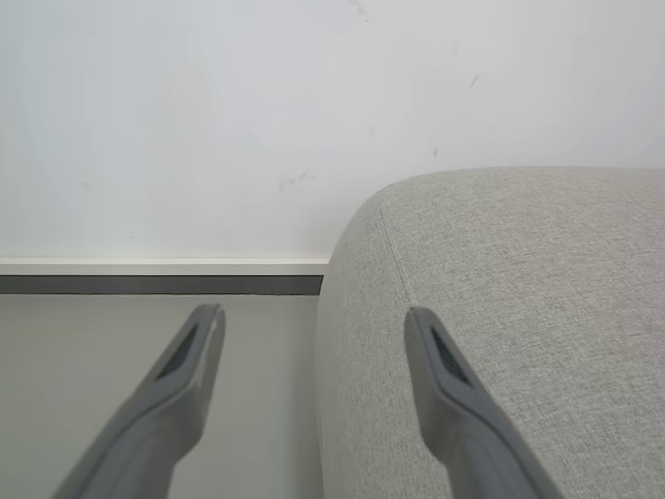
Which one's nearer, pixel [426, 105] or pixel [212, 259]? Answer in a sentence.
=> Checking pixel [426, 105] against pixel [212, 259], the one with less depth is pixel [426, 105].
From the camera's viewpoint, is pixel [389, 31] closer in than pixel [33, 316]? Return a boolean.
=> true
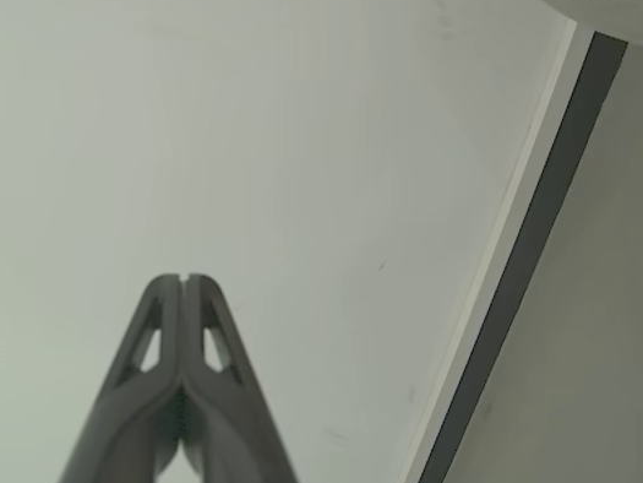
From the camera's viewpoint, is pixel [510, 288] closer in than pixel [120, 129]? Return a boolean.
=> false
